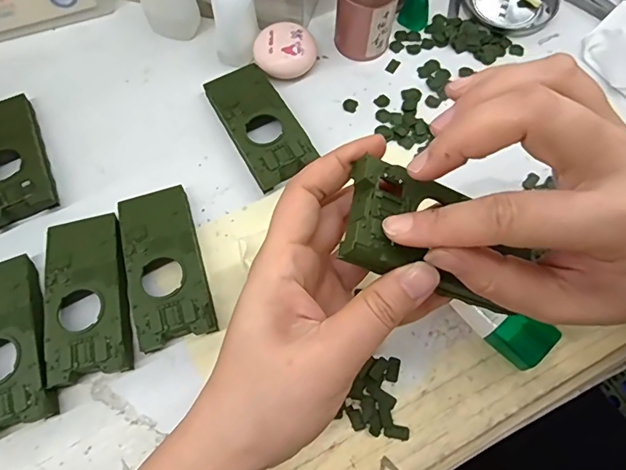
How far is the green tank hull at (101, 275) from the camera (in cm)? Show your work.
Edges: (75, 221), (88, 374)
True span ≈ 9.6 cm
Span in the image = √((88 − 75)² + (374 − 221)²) = 154 px
Focal length ≈ 460 px
Depth = focal length × true span ÷ span in the image = 460 × 9.6 ÷ 154 = 28.7 cm
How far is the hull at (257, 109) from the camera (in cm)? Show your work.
Edges: (231, 72), (292, 176)
True span ≈ 8.9 cm
Span in the image = √((292 − 231)² + (176 − 72)²) = 121 px
Depth = focal length × true span ÷ span in the image = 460 × 8.9 ÷ 121 = 33.8 cm
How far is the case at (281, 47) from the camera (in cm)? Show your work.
Edges: (253, 51), (317, 51)
True span ≈ 5.0 cm
Span in the image = 317 − 253 = 64 px
Depth = focal length × true span ÷ span in the image = 460 × 5.0 ÷ 64 = 35.9 cm
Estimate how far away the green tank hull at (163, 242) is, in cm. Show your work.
Edges: (144, 195), (179, 337)
True span ≈ 9.4 cm
Span in the image = √((179 − 144)² + (337 − 195)²) = 146 px
Depth = focal length × true span ÷ span in the image = 460 × 9.4 ÷ 146 = 29.6 cm
